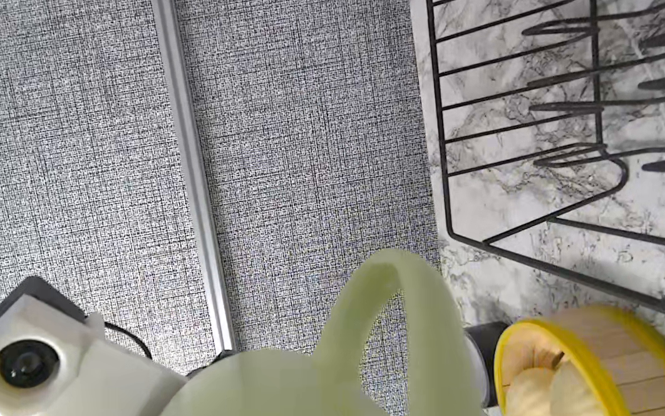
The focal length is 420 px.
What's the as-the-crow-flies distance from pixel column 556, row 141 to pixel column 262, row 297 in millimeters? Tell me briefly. That's roughly 507 millimetres.
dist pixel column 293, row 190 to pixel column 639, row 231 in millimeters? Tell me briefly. Estimated: 507 millimetres.
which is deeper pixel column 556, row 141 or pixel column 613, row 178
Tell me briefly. Pixel column 556, row 141 is the farther one.
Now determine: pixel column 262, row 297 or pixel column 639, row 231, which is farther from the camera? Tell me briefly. pixel column 262, row 297
